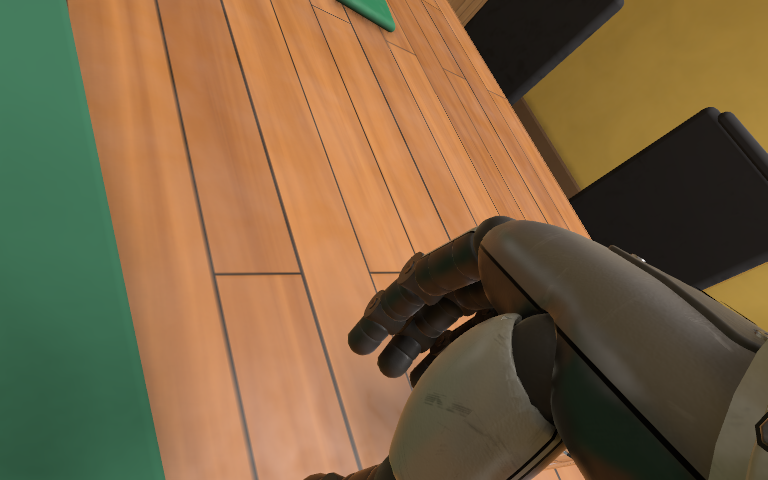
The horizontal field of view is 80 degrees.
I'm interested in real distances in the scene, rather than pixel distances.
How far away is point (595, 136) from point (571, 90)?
391 mm

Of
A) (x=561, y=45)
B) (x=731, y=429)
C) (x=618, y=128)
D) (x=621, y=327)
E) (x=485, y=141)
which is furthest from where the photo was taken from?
(x=618, y=128)

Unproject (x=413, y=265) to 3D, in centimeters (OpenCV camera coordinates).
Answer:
(1.0, 0.8, 15.0)

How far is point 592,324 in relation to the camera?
0.067m

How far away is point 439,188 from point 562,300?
1.351 feet

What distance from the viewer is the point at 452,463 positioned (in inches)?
2.98

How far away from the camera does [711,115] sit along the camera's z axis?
4.137 ft

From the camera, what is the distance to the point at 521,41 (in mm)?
1692

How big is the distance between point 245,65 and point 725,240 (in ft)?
4.406

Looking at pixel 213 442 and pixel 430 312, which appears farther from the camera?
pixel 213 442

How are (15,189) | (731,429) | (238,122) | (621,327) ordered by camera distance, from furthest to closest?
(238,122), (15,189), (621,327), (731,429)

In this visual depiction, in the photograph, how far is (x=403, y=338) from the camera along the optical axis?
0.168 metres

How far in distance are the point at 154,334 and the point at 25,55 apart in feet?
0.516

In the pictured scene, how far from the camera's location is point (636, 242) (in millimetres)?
1382

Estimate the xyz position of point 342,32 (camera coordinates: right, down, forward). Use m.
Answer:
(-0.049, -0.243, 0.534)

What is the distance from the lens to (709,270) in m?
1.248

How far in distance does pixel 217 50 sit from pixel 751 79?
3.077m

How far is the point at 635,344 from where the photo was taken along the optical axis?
0.197 ft

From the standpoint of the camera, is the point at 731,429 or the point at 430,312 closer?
the point at 731,429

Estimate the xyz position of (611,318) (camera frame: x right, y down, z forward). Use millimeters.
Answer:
(33, 11, 65)

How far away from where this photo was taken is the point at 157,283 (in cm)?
23.5

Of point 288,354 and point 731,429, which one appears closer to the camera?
point 731,429

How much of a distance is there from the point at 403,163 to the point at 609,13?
1408 mm
